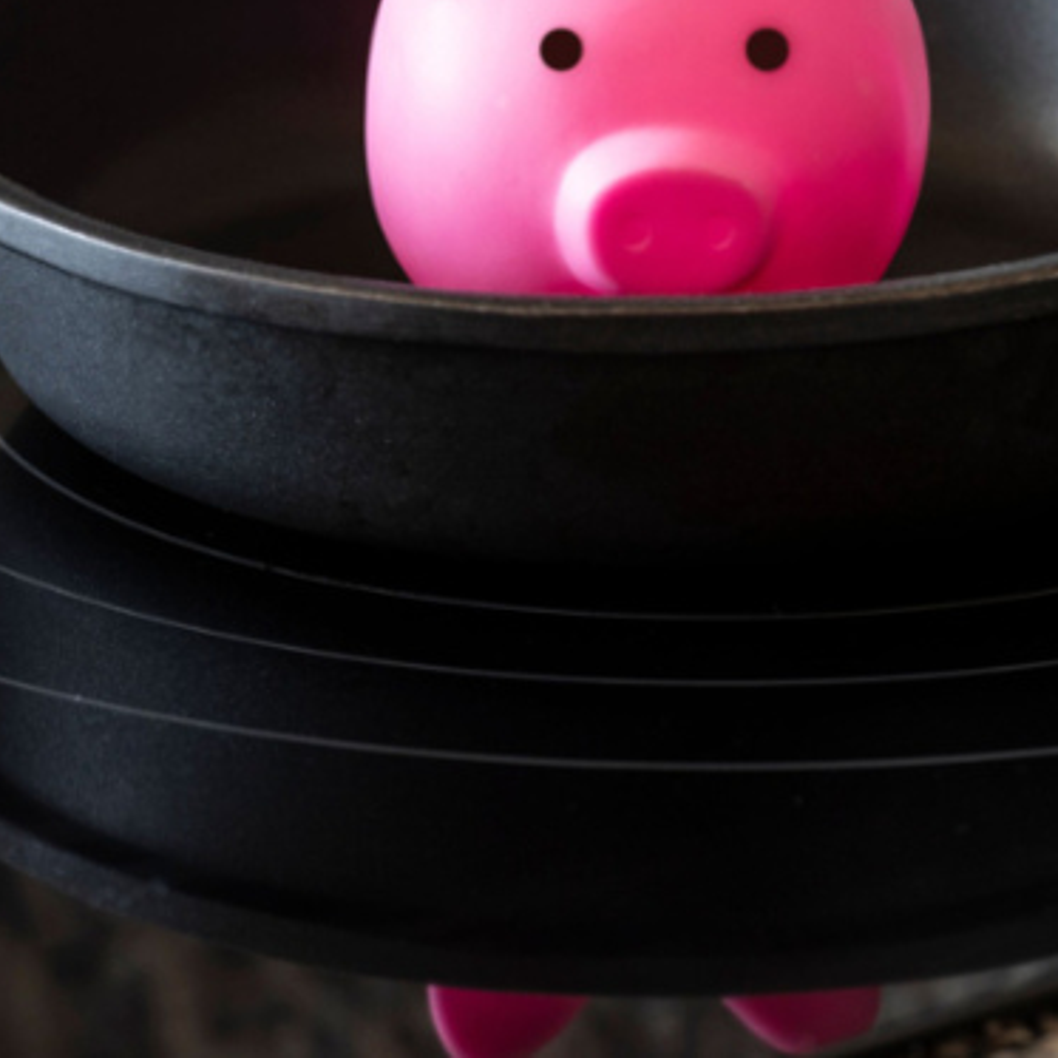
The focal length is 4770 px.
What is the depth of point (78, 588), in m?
0.737
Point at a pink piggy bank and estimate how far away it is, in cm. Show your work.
Pixel: (645, 66)
Edges: (367, 95), (923, 38)
Span in pixels = √((923 - 367)² + (95 - 38)²) = 559 px
Actual span ≈ 8.4 cm
Depth = focal length · actual span / span in pixels = 4770 · 8.4 / 559 = 71.7 cm
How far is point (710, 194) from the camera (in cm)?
70.0
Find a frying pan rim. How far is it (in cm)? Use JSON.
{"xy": [639, 319], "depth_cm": 65.8}
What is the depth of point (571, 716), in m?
0.696
